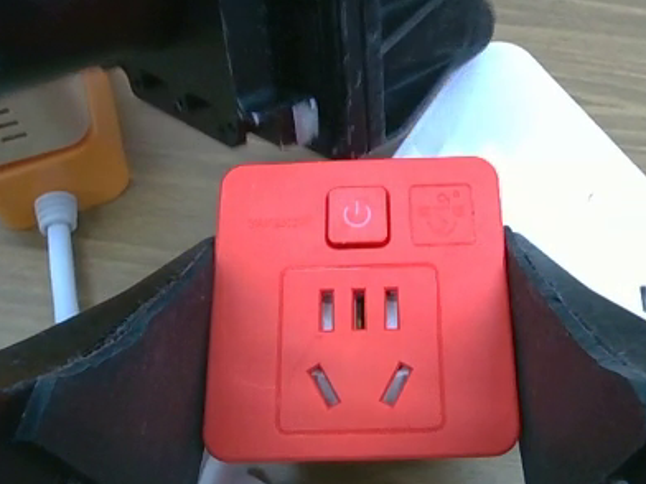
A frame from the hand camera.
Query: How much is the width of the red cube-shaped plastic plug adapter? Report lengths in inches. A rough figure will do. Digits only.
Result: 2
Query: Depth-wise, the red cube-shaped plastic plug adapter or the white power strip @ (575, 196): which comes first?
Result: red cube-shaped plastic plug adapter
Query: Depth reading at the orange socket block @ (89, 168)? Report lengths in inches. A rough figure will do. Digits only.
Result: 9
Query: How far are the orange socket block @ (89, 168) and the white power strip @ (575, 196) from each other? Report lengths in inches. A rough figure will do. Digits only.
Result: 6
